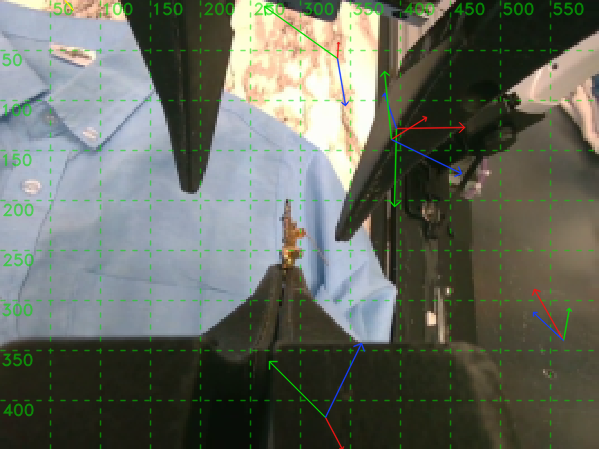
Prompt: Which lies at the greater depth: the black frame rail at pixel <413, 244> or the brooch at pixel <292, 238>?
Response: black frame rail

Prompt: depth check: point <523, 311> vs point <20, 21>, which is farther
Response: point <523, 311>

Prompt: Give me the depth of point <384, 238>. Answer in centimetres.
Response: 42.3

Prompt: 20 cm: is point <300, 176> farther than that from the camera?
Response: yes

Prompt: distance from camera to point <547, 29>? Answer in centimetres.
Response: 7.1

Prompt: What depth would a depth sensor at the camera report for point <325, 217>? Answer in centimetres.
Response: 35.6

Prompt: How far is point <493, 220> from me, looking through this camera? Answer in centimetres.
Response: 51.3

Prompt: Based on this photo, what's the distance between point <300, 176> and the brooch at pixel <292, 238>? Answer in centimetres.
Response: 23.2

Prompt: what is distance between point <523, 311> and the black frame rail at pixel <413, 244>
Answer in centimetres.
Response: 19.8

